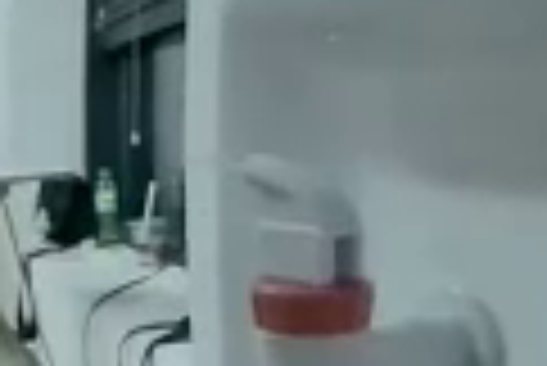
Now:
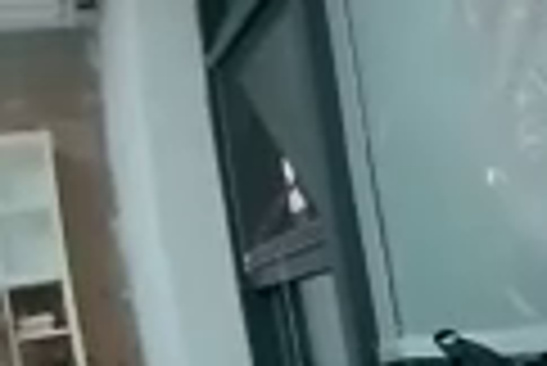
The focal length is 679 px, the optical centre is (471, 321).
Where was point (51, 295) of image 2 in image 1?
out of view
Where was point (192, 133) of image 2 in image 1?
out of view
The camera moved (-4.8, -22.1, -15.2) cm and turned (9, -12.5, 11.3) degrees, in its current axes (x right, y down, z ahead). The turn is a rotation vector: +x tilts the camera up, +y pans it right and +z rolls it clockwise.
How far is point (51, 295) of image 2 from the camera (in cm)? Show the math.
Same point in image 1: out of view, so can't triangulate
Estimated depth ≈ 304.7 cm
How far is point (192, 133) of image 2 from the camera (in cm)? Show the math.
Same point in image 1: out of view, so can't triangulate
Estimated depth ≈ 259.4 cm
